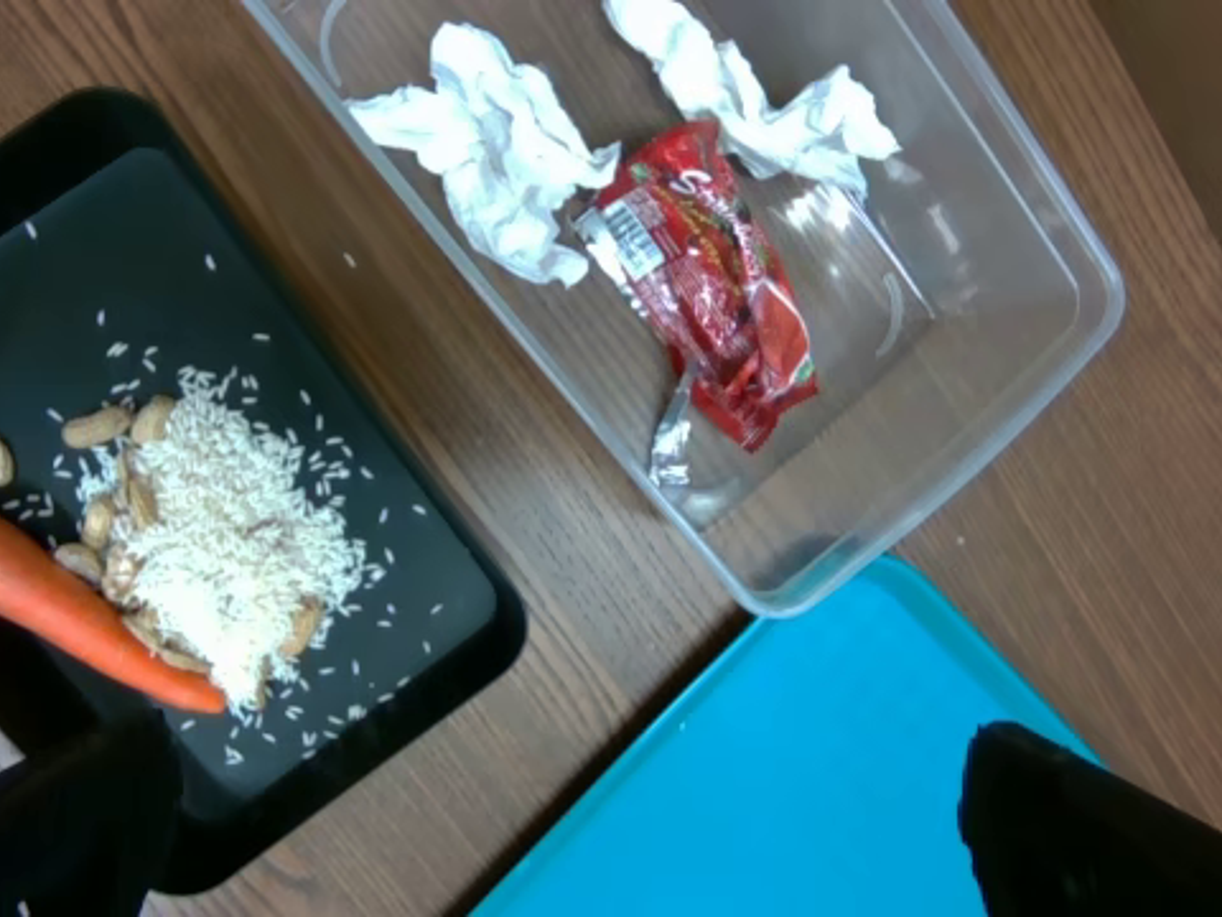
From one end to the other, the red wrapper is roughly 0.12 metres.
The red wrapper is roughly 0.06 metres across.
